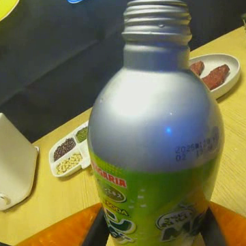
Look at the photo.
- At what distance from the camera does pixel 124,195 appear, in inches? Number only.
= 3.6
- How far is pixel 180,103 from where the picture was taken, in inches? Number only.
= 3.1
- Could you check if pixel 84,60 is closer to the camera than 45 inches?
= Yes.
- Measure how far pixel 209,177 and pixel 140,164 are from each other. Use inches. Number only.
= 1.4
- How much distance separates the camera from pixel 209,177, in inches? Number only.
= 3.6
